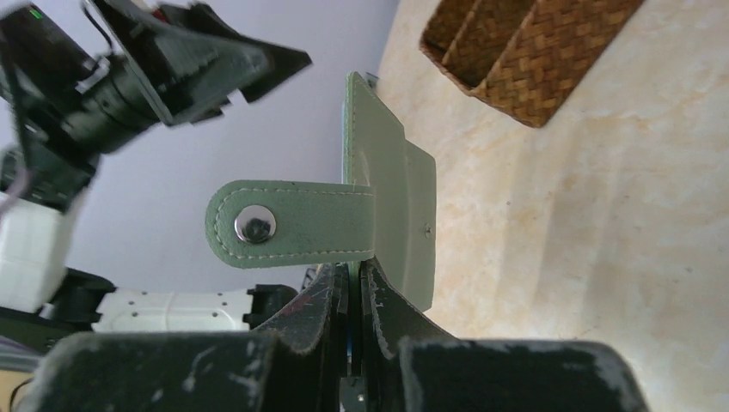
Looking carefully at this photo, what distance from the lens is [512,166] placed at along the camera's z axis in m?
0.355

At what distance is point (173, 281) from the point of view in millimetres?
773

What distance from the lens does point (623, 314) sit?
0.744ft

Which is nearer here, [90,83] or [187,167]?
[90,83]

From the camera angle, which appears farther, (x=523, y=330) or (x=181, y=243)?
(x=181, y=243)

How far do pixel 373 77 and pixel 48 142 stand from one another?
2.073 ft

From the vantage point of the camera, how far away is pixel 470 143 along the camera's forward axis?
43.0 cm

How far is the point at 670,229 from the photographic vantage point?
0.712 feet

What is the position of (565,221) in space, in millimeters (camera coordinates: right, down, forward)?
(154, 10, 285)

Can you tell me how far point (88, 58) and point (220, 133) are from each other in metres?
0.485

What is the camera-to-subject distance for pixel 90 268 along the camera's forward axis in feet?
2.366

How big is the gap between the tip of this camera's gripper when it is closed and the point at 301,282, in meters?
0.751

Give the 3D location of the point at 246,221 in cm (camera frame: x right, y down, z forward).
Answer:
(-2.9, 0.3, 9.2)

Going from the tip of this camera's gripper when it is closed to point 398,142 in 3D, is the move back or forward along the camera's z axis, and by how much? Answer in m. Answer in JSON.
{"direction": "forward", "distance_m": 0.032}

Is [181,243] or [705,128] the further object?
[181,243]

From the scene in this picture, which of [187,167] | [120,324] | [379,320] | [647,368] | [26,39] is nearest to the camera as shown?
[379,320]

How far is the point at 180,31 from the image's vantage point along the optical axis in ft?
0.802

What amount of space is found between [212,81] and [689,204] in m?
0.307

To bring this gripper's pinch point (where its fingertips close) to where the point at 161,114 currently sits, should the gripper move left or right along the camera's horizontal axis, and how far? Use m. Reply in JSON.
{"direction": "left", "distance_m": 0.138}

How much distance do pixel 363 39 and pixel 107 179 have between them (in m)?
0.630

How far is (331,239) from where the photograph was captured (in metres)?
0.109

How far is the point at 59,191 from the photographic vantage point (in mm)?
346

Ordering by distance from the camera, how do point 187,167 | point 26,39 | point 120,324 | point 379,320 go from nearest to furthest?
point 379,320, point 26,39, point 120,324, point 187,167

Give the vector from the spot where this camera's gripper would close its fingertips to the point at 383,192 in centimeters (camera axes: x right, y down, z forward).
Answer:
(1.2, -2.7, 1.0)

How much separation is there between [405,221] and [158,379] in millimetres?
160

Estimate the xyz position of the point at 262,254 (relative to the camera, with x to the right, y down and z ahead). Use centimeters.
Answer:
(-2.6, 1.2, 9.5)

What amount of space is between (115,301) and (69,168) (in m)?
0.238
